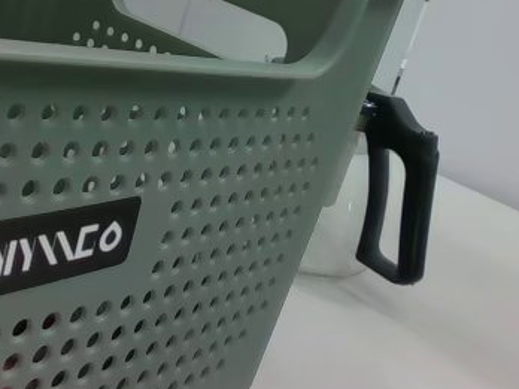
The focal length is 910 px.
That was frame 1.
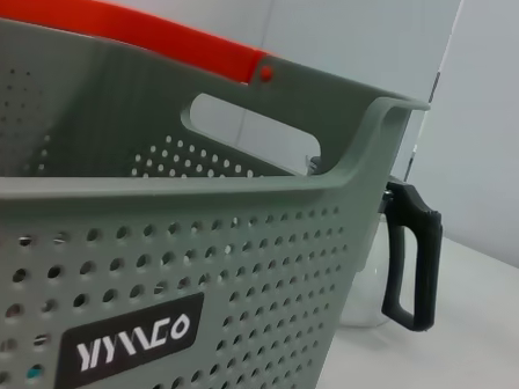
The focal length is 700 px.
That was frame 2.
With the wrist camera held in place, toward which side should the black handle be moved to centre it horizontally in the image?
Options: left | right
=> left
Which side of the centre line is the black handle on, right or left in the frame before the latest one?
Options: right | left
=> right
